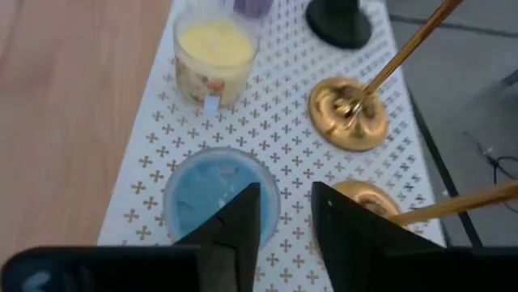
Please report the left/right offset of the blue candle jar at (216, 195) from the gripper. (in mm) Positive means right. -30
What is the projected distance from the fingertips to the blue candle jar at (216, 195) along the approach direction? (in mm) 5
